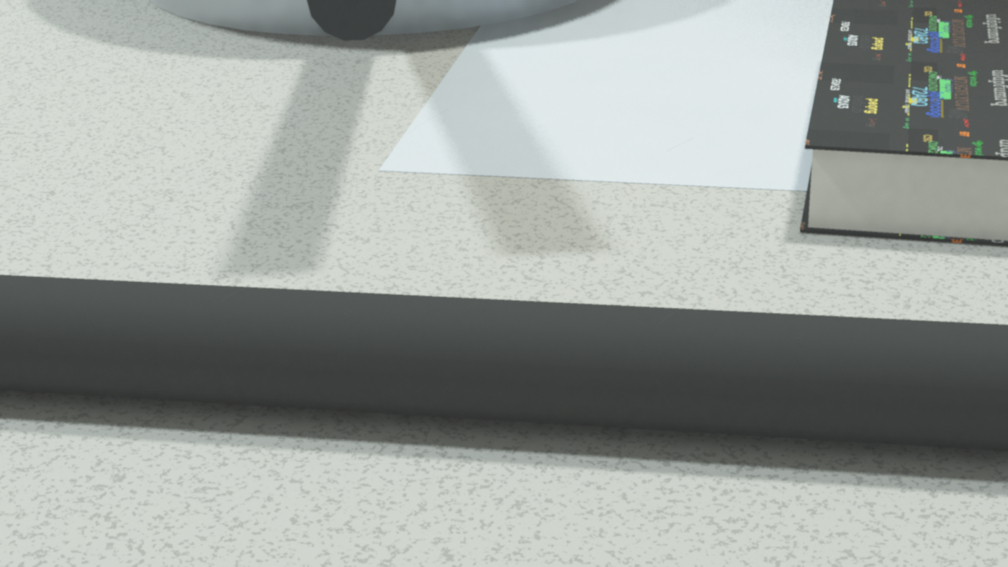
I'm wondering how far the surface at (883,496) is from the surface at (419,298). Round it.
10 centimeters.

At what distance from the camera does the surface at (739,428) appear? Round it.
33 centimeters.

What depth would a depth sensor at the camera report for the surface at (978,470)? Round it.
32 centimeters.

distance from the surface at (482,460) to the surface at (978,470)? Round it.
10 centimeters.

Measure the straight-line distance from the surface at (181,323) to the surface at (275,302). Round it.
2 centimeters.

